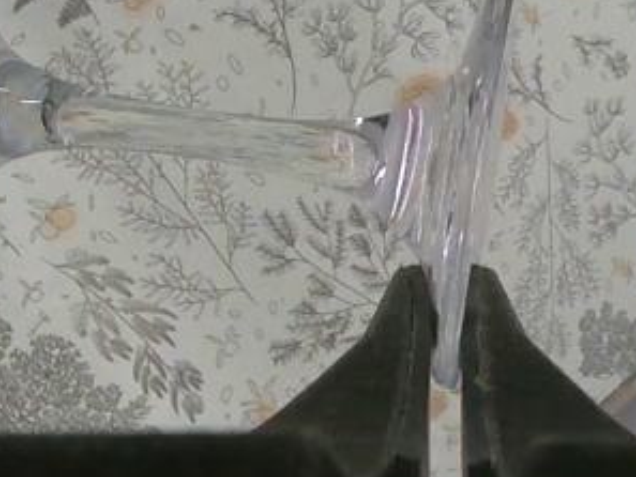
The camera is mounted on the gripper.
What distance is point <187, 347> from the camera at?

The distance between the lens and point <187, 347> is 0.439m.

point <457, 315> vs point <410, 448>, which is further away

Of point <457, 315> and point <410, 448>, the one farther from the camera is point <457, 315>.

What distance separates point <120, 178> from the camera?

The camera sees point <120, 178> at a depth of 0.412m.

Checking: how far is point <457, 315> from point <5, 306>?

The distance separating point <457, 315> and point <5, 306> is roughly 0.329m.

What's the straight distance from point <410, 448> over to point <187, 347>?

The segment joining point <410, 448> and point <187, 347> has a length of 0.377m.

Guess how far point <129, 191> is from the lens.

Looking through the camera, point <129, 191> is about 0.415m away.

